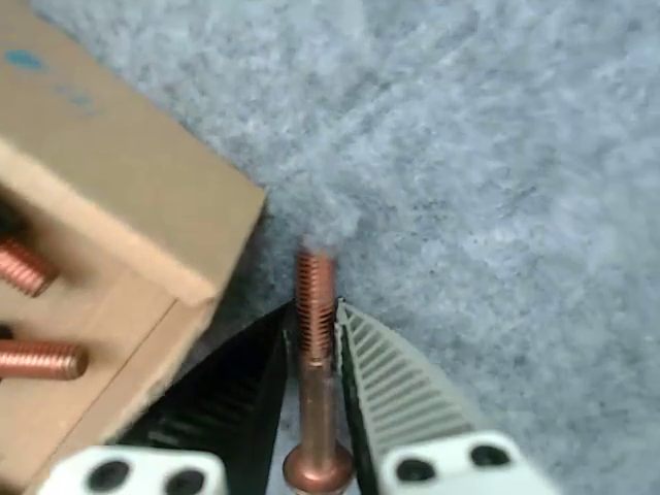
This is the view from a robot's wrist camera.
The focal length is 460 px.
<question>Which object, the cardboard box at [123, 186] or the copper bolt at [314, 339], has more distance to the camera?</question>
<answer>the copper bolt</answer>
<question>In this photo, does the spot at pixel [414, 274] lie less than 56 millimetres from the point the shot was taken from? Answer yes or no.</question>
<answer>no</answer>
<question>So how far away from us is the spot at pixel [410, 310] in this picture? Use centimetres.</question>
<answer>12.5 centimetres</answer>
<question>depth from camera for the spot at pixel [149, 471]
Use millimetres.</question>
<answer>72 millimetres</answer>
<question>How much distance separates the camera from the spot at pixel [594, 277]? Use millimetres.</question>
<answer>119 millimetres</answer>
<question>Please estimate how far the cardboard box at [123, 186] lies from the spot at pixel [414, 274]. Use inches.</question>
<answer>3.0 inches</answer>
